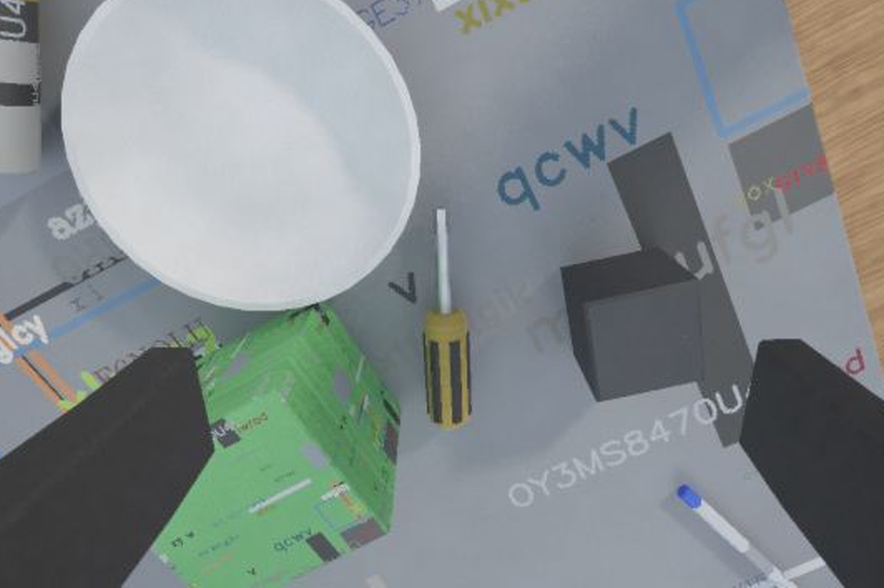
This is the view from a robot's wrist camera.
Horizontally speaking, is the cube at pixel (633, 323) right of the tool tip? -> yes
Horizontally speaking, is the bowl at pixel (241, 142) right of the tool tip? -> no
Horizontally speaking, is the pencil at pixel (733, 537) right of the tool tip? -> yes
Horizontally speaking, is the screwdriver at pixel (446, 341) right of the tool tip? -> no
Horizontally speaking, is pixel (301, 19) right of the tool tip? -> no
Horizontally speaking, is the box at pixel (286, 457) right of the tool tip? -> no
